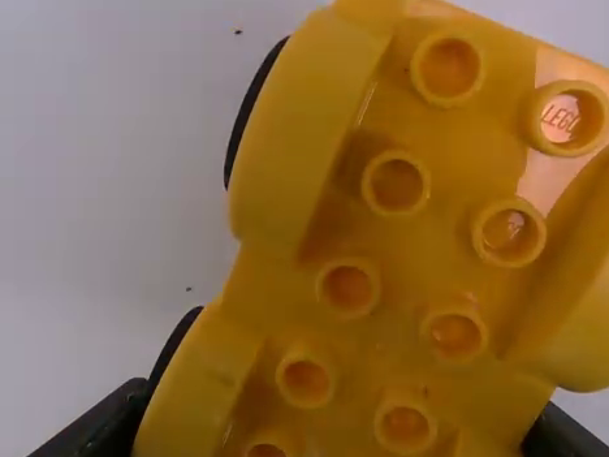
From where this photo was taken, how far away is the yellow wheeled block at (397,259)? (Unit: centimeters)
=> Around 7.0 cm.
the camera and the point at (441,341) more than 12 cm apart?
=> No.
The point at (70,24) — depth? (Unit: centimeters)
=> 12.8 cm from the camera.
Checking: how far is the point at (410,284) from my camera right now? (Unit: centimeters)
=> The point at (410,284) sits about 7.0 cm away.
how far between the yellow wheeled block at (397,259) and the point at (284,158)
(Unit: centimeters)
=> approx 2.1 cm
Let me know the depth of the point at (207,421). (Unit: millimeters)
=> 75 mm or so.
